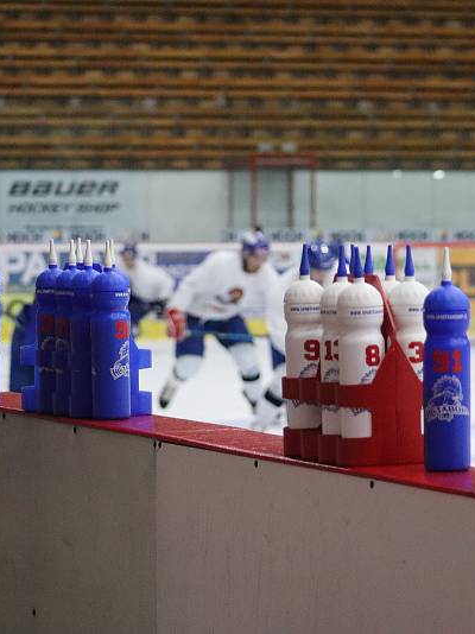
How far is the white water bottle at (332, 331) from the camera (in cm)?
615.2
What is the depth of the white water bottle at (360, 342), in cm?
601.2
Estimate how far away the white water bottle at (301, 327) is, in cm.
648.8
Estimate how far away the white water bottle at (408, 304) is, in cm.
615.6
